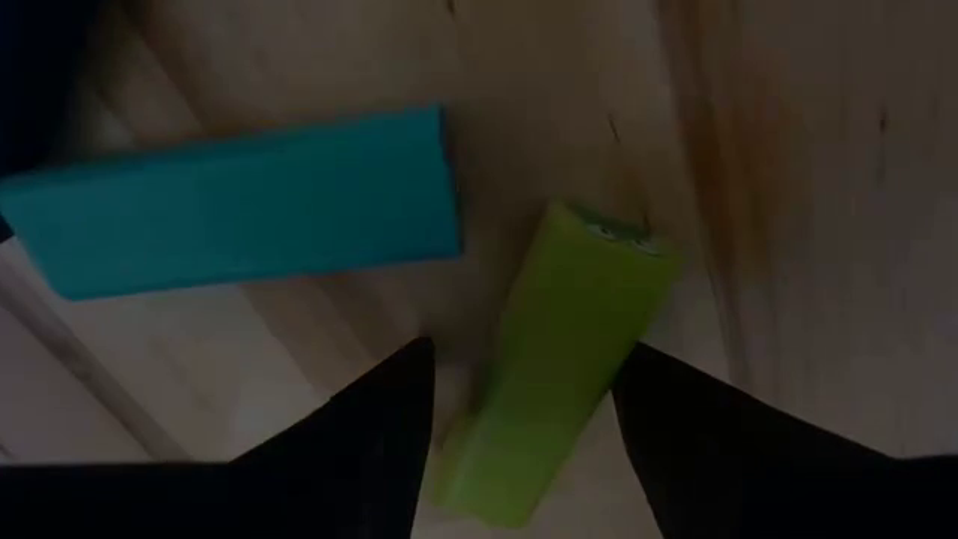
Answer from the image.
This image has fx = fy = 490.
Query: In the end effector's frame, what displacement reaches the small yellow-green oblong block located at 554,352?
Result: right: 0.3 centimeters, up: 1.2 centimeters and back: 1.9 centimeters
Query: Estimate how far from the lens the cyan oblong block located at 241,202 is.
[a] 6.9 centimeters [b] 30.2 centimeters [c] 14.4 centimeters [d] 3.3 centimeters
Result: a
Query: How far is the cyan oblong block located at 241,202 displaced sideways from the gripper fingers?
[a] right: 4.4 centimeters [b] left: 4.4 centimeters
Result: b
Query: Up or down in my own frame, to aim at the cyan oblong block located at 241,202?
[a] up [b] down
Result: a
